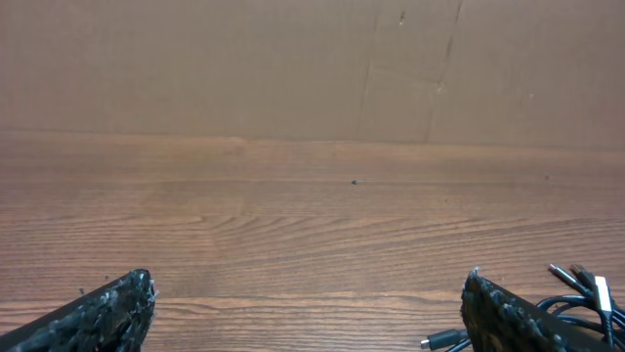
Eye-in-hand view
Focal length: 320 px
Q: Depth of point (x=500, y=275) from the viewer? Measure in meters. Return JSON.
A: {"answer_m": 0.34}
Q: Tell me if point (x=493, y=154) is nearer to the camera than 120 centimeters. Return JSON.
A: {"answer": true}
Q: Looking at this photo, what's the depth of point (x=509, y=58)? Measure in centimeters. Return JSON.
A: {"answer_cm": 59}
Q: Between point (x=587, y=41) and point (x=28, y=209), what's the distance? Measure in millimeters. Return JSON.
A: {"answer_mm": 930}
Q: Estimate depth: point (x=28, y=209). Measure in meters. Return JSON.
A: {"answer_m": 0.38}
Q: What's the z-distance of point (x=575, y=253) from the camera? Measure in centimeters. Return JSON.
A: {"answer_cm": 38}
